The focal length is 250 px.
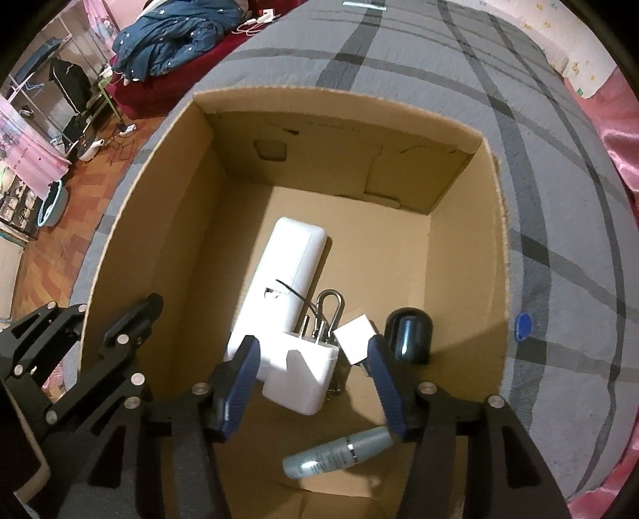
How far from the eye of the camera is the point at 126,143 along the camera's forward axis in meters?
1.119

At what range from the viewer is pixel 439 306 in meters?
0.170

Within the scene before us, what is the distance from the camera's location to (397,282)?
0.207m

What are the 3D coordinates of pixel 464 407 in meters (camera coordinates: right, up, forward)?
(0.053, -0.046, 0.067)

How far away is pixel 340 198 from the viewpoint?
0.230m

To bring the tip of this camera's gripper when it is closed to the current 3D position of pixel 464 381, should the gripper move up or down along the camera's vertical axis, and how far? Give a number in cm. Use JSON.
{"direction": "down", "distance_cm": 2.1}

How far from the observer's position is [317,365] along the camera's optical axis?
15.2 cm

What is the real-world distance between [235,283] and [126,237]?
0.108 meters

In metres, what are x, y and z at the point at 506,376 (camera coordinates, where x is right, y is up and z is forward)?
(0.194, -0.100, 0.178)

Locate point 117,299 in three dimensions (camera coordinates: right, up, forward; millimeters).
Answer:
(-120, -13, 113)

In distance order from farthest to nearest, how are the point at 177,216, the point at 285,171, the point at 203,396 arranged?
the point at 285,171 → the point at 177,216 → the point at 203,396

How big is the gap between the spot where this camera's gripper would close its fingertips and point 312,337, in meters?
0.065

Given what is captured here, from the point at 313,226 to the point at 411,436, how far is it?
174 millimetres

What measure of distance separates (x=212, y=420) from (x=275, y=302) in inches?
4.90

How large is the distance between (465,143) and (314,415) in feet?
0.779

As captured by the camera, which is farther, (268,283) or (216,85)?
(216,85)

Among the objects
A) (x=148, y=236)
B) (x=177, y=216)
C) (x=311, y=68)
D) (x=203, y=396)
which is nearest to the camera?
(x=203, y=396)

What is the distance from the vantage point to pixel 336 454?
132 millimetres

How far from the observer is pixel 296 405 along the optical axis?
14.9cm

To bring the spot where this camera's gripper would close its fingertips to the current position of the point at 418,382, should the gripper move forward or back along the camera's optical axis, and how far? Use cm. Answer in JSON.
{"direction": "back", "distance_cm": 4.9}

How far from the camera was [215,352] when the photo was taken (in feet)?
0.638

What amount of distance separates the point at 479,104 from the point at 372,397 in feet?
1.547

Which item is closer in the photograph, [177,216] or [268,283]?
[177,216]

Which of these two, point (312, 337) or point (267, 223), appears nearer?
point (312, 337)

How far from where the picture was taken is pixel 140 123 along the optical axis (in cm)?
115.2

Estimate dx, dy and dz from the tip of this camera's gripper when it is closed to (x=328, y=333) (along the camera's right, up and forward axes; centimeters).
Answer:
(1.0, -0.9, 6.5)

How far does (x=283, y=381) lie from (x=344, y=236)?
134mm
